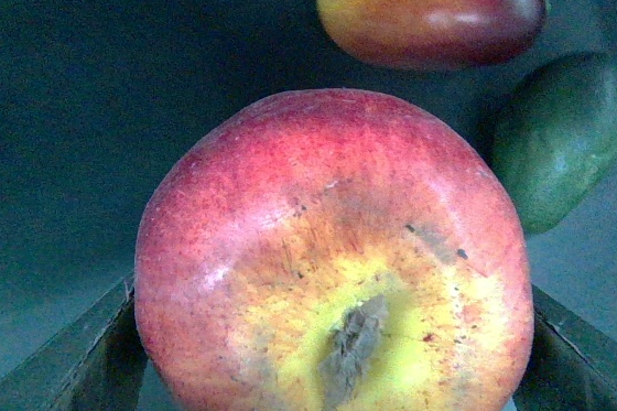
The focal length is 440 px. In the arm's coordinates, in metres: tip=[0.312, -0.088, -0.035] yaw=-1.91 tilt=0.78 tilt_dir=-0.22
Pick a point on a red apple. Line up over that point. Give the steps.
Red apple: at (336, 272)
Going straight down, the gripper lands at: (320, 277)
Error right in the picture ≈ 0.003 m
Error up in the picture ≈ -0.001 m
Picture right, in the arm's axes = (cos(yaw), sin(yaw)) = (cos(-1.91), sin(-1.91)) = (-0.333, -0.943)
Picture up, in the arm's axes = (-sin(yaw), cos(yaw)) = (0.943, -0.333)
Move = error right × picture right + error up × picture up = 0.003 × (-0.333, -0.943) + (-0.001) × (0.943, -0.333) = (-0.002, -0.002) m
Target = tip + move = (0.312, -0.088) + (-0.002, -0.002) = (0.310, -0.090) m
Distance to move = √((-0.002)² + (-0.002)²) = 0.003 m
Lined up before the move (within 0.02 m)? 0.003 < 0.02, so yes
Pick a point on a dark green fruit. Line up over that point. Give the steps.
Dark green fruit: at (561, 134)
Going straight down, the gripper lands at: (320, 277)
Error right in the picture ≈ 0.114 m
Error up in the picture ≈ 0.072 m
Picture right, in the arm's axes = (cos(yaw), sin(yaw)) = (cos(-1.91), sin(-1.91)) = (-0.333, -0.943)
Picture up, in the arm's axes = (-sin(yaw), cos(yaw)) = (0.943, -0.333)
Move = error right × picture right + error up × picture up = 0.114 × (-0.333, -0.943) + 0.072 × (0.943, -0.333) = (0.030, -0.131) m
Target = tip + move = (0.312, -0.088) + (0.030, -0.131) = (0.342, -0.219) m
Distance to move = √(0.030² + (-0.131)²) = 0.134 m
Lined up before the move (within 0.02 m)? 0.134 ≥ 0.02, so no
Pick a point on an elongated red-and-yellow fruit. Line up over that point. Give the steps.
Elongated red-and-yellow fruit: at (434, 6)
Going straight down, the gripper lands at: (320, 277)
Error right in the picture ≈ 0.055 m
Error up in the picture ≈ 0.137 m
Picture right, in the arm's axes = (cos(yaw), sin(yaw)) = (cos(-1.91), sin(-1.91)) = (-0.333, -0.943)
Picture up, in the arm's axes = (-sin(yaw), cos(yaw)) = (0.943, -0.333)
Move = error right × picture right + error up × picture up = 0.055 × (-0.333, -0.943) + 0.137 × (0.943, -0.333) = (0.111, -0.097) m
Target = tip + move = (0.312, -0.088) + (0.111, -0.097) = (0.423, -0.185) m
Distance to move = √(0.111² + (-0.097)²) = 0.147 m
Lined up before the move (within 0.02 m)? 0.147 ≥ 0.02, so no
